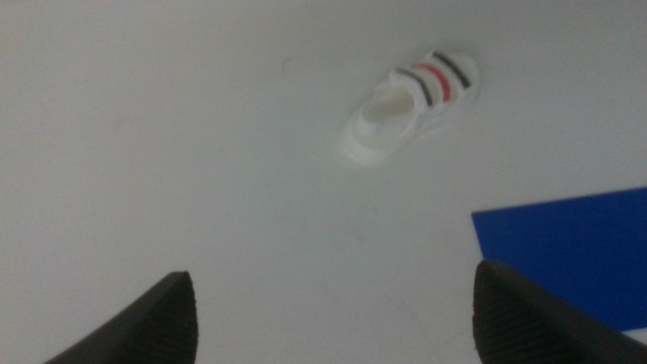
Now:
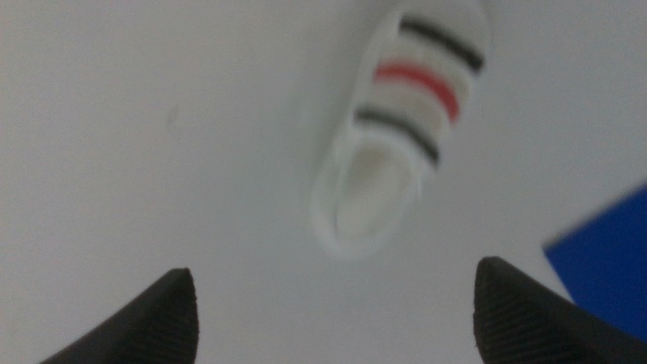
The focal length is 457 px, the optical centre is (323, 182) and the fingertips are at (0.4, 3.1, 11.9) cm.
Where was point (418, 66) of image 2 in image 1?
[436, 68]
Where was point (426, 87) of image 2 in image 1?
[437, 78]
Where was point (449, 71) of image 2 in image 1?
[451, 79]
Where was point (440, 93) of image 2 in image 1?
[443, 84]
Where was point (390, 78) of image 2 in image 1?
[421, 67]
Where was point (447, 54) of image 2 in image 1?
[452, 73]
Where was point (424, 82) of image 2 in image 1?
[437, 75]
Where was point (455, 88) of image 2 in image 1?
[451, 88]
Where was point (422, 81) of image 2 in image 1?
[436, 74]
